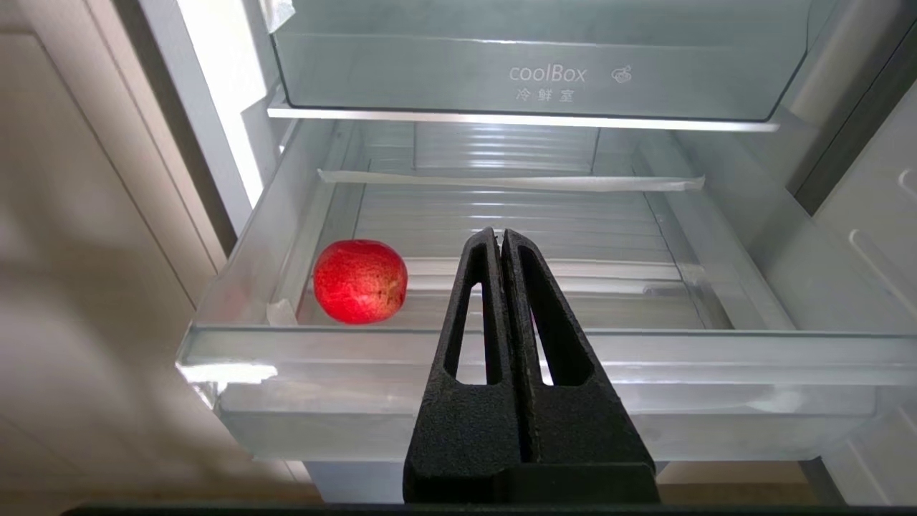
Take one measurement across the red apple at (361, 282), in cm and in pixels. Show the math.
Physical span ≈ 9.0 cm
Edges: (312, 282), (407, 282)
Span in the image = 407 - 312 = 95 px
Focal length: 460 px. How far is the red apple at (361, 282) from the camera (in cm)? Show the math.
Distance from the camera = focal length * physical span / span in the image = 460 * 9.0 / 95 = 43.6 cm
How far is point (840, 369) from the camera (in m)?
0.28
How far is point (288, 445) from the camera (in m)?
0.36
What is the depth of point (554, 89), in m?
0.44
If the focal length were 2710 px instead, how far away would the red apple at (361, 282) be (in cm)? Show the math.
Distance from the camera = focal length * physical span / span in the image = 2710 * 9.0 / 95 = 256.7 cm
